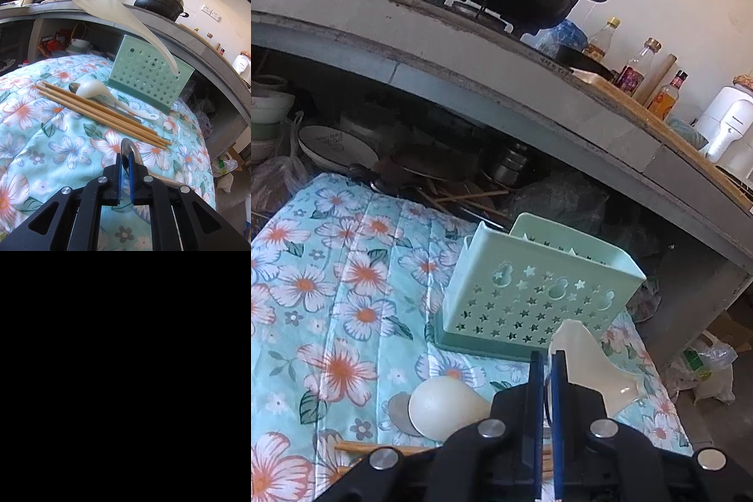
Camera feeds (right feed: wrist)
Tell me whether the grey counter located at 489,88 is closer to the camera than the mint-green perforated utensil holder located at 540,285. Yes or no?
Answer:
No
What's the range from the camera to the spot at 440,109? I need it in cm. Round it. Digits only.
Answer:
79
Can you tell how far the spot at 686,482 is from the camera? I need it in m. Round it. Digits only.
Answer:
0.06
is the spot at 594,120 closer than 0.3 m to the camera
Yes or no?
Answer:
No
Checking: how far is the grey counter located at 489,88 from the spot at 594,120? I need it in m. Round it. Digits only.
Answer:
0.14
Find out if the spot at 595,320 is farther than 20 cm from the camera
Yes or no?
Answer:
Yes
